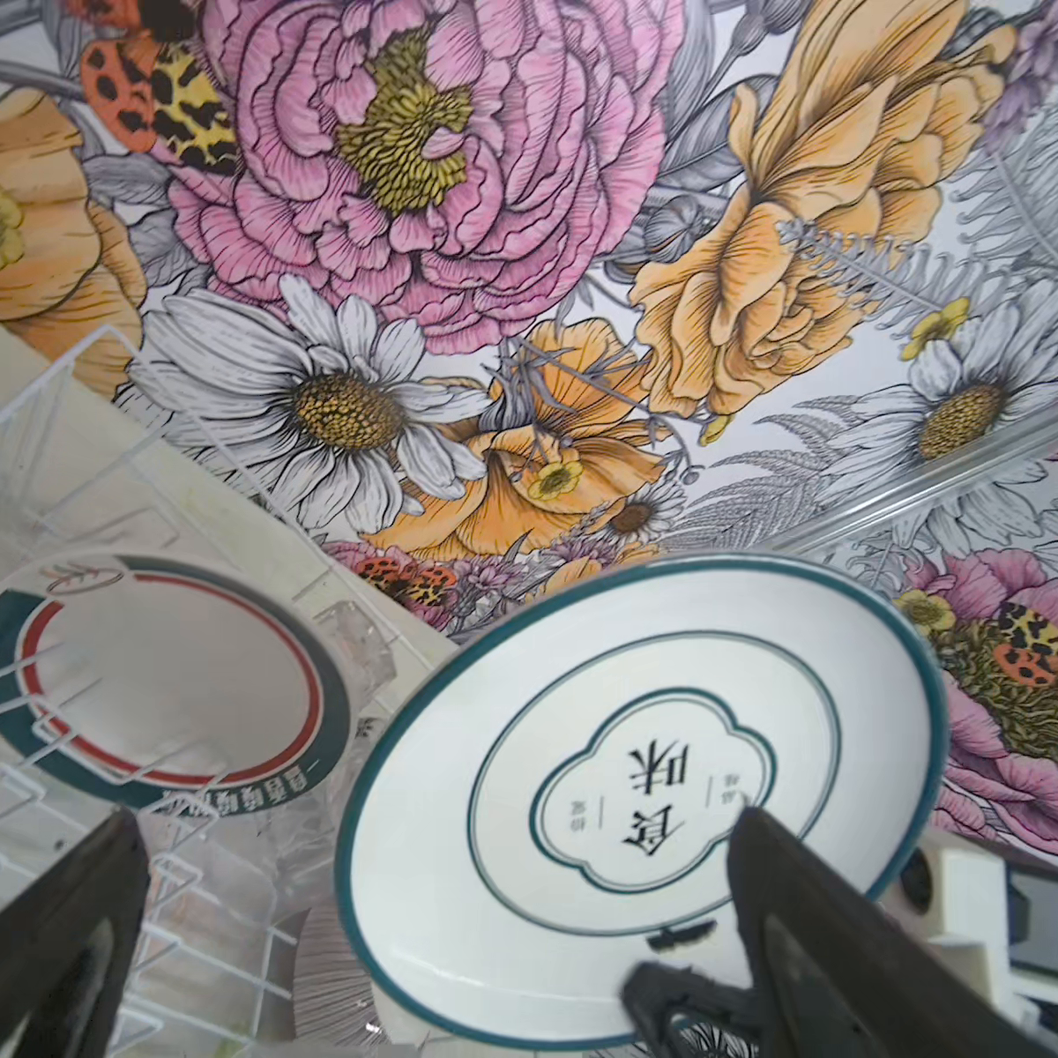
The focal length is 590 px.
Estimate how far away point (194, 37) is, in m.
0.342
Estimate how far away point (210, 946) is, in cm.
34.7
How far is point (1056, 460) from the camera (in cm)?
73.7
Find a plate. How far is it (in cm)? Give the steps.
Pixel: (705, 685)
Endpoints: (347, 936), (930, 655)
Apparent size = √((930 − 347)² + (936 − 655)²) = 647 px
Real size ≈ 18.4 cm
Distance = focal length × real size ÷ apparent size = 590 × 18.4 ÷ 647 = 16.8 cm
